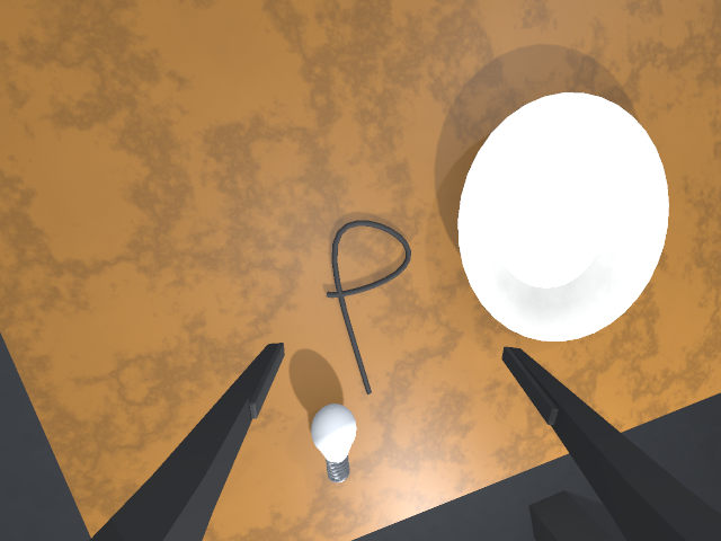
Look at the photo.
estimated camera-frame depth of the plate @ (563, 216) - 242 mm.
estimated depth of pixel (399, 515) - 250 mm.
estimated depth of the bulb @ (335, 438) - 196 mm.
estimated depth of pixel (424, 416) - 244 mm.
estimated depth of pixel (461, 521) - 1253 mm.
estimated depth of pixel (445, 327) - 238 mm.
